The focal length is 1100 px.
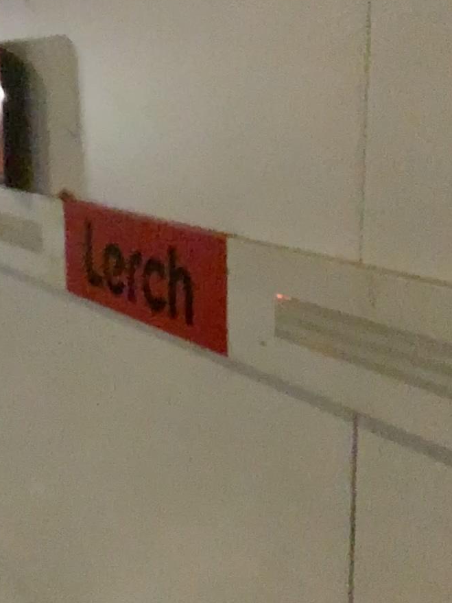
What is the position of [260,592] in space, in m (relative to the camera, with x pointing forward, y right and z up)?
(1.34, 0.04, -0.35)

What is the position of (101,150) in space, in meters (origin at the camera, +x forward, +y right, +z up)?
(1.63, -0.18, 0.22)

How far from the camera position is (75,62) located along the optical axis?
1681 millimetres

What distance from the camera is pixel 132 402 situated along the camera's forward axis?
161 cm

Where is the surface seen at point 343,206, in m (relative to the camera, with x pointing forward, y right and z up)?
(1.13, 0.12, 0.10)

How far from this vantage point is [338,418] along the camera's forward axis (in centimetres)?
117

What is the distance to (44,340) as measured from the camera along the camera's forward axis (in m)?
1.88

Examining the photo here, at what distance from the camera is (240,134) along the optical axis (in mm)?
1284

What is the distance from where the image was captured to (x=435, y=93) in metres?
0.99

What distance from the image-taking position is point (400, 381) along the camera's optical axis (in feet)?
3.42

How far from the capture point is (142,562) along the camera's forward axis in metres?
1.63

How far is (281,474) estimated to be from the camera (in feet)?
4.18
